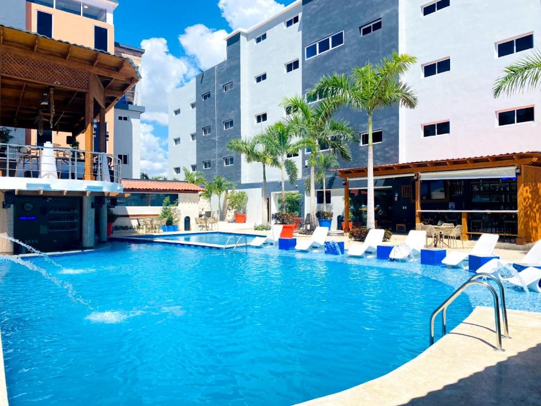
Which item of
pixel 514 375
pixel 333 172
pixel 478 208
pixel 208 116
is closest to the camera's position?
pixel 514 375

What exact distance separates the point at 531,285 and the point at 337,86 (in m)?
11.8

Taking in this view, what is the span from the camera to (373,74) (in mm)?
16078

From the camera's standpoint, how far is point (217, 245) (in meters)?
16.8

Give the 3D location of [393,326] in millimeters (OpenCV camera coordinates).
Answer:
(2040, 2049, 6121)

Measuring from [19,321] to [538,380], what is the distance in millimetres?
7584

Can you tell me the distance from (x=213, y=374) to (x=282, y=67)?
2830 centimetres

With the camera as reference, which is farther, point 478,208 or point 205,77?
point 205,77

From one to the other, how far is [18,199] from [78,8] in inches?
808

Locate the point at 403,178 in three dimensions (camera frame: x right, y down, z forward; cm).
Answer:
(777, -140, 2156)

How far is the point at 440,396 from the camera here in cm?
307

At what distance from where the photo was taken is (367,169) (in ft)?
61.4

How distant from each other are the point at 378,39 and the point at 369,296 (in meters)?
19.4

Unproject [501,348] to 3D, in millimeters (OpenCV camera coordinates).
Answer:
(2542, 1601, 4070)

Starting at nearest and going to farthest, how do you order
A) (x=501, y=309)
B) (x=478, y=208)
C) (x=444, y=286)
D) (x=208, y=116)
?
(x=501, y=309) < (x=444, y=286) < (x=478, y=208) < (x=208, y=116)

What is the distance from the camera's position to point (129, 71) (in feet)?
52.2

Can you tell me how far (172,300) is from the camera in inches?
311

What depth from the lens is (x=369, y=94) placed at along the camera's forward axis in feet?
52.9

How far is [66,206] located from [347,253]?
41.1ft

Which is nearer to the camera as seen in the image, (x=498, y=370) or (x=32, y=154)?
(x=498, y=370)

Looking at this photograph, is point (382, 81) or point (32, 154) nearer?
point (382, 81)

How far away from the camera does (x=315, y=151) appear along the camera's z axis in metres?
20.8

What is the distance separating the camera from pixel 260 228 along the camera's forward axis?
24.9m
